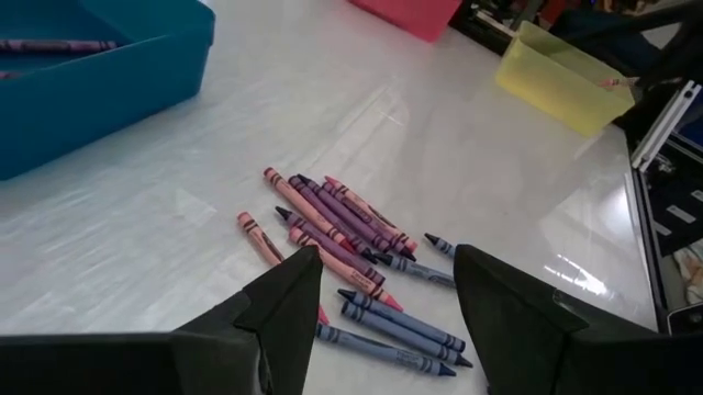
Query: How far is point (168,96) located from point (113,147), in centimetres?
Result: ~5.9 centimetres.
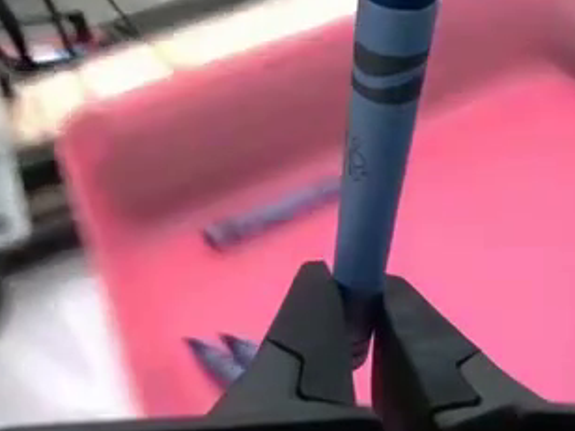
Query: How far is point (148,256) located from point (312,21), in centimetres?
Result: ~21.7 centimetres.
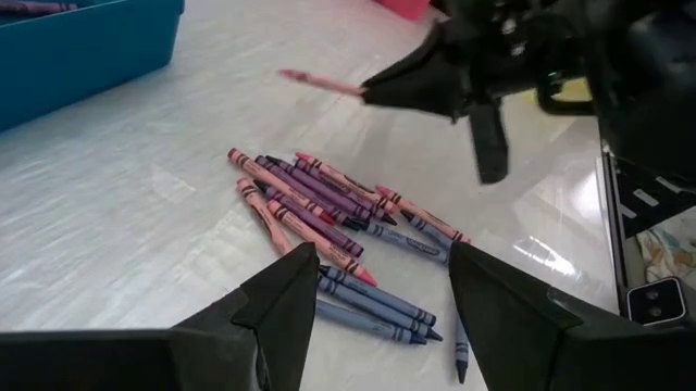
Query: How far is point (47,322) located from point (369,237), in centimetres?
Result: ~18.6 centimetres.
